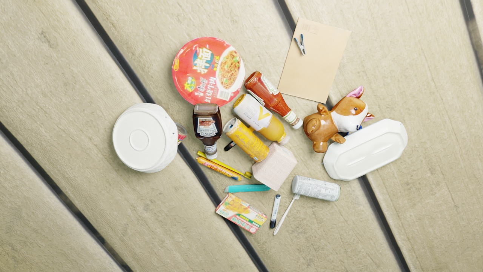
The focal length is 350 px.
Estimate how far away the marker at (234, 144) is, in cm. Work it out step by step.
Opposite edges: (224, 150), (252, 128)
True size parallel to the image plane ~ 10.9 cm
Size in the image = sqrt((252 - 224)**2 + (150 - 128)**2) = 36 px
Distance from the camera = focal length * true size / size in the image = 350 * 10.9 / 36 = 106.0 cm
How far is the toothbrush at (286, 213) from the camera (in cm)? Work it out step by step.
Opposite edges: (298, 194), (273, 234)
True size parallel to the image plane ~ 15.8 cm
Size in the image = sqrt((298 - 273)**2 + (234 - 194)**2) = 47 px
Distance from the camera = focal length * true size / size in the image = 350 * 15.8 / 47 = 117.7 cm
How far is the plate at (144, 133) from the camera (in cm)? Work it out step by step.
Opposite edges: (145, 103), (145, 172)
True size parallel to the image plane ~ 20.0 cm
Size in the image = 172 - 103 = 69 px
Distance from the camera = focal length * true size / size in the image = 350 * 20.0 / 69 = 101.4 cm
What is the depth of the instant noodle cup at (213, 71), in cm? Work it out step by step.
Opposite edges: (172, 72), (245, 72)
True size parallel to the image plane ~ 20.1 cm
Size in the image = 245 - 172 = 73 px
Distance from the camera = focal length * true size / size in the image = 350 * 20.1 / 73 = 96.4 cm
